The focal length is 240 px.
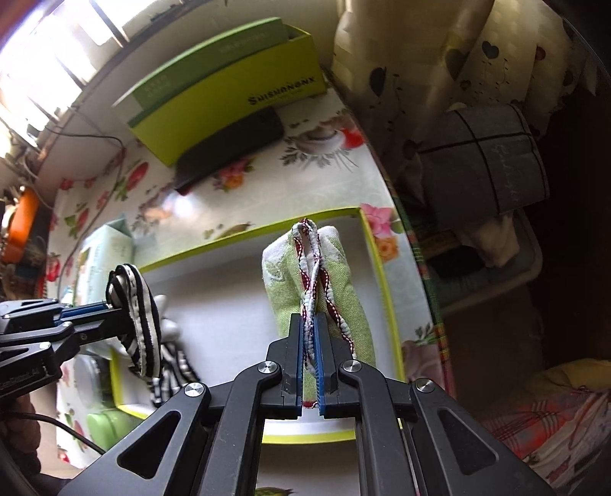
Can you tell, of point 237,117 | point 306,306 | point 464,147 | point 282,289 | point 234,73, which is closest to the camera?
point 306,306

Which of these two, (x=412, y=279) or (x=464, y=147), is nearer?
(x=412, y=279)

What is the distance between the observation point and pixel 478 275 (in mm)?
414

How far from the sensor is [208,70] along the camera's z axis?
199 millimetres

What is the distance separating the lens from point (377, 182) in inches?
7.70

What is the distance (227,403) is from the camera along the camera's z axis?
2.40 inches

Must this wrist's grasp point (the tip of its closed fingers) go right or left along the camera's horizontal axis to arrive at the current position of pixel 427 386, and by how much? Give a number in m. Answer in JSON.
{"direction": "right", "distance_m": 0.042}

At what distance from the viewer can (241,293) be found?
19.4 centimetres

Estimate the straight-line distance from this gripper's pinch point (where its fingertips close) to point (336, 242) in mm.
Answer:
53

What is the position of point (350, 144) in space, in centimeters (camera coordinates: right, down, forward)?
(4.8, -12.1, 22.3)

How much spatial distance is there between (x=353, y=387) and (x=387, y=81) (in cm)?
35.5

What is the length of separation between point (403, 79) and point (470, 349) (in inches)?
22.72

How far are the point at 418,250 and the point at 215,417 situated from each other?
0.172 meters

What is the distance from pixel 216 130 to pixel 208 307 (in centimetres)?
25.1

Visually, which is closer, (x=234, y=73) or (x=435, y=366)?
(x=435, y=366)

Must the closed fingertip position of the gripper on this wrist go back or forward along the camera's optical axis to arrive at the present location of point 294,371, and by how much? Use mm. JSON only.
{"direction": "back", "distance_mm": 50}

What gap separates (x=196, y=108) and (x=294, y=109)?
0.442 feet

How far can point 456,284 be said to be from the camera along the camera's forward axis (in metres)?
0.427

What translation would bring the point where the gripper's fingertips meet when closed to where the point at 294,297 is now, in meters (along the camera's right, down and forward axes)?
(-0.008, -0.013, 0.015)

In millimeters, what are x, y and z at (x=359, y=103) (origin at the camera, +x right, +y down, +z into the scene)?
(77, -221, 273)

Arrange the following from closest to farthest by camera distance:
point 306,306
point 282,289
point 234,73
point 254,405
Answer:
point 254,405 → point 306,306 → point 282,289 → point 234,73

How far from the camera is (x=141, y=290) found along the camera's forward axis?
0.128 metres

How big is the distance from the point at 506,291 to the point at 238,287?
58.7 cm

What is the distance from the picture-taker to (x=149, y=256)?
25.1 cm

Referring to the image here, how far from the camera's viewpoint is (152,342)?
0.123m

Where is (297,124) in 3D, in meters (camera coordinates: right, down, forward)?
(-0.010, -0.169, 0.259)
